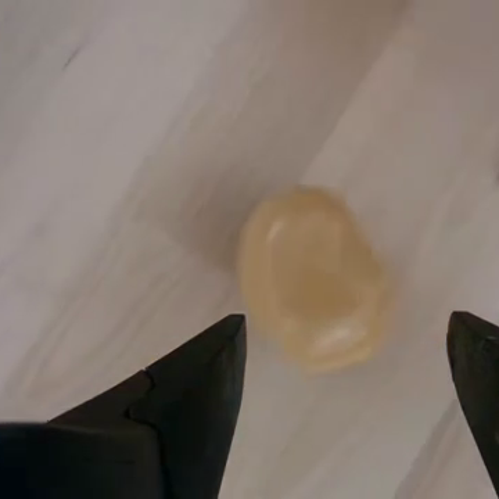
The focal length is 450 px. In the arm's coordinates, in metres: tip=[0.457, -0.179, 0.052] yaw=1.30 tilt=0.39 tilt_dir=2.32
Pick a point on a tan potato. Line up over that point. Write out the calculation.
Tan potato: at (322, 337)
Going straight down, the gripper lands at: (301, 309)
Offset right in the image ≈ 0.007 m
Offset up in the image ≈ -0.010 m
Image right, in the arm's axes = (cos(yaw), sin(yaw)) = (cos(1.30), sin(1.30)) = (0.267, 0.964)
Image up, in the arm's axes = (-sin(yaw), cos(yaw)) = (-0.964, 0.267)
Move = offset right × image right + offset up × image up = 0.007 × (0.267, 0.964) + (-0.010) × (-0.964, 0.267) = (0.012, 0.004) m
Goal = tip + move = (0.457, -0.179) + (0.012, 0.004) = (0.469, -0.175) m
Length of the move = √(0.012² + 0.004²) = 0.013 m
Lined up already (within 0.02 m)? 0.013 < 0.02, so yes
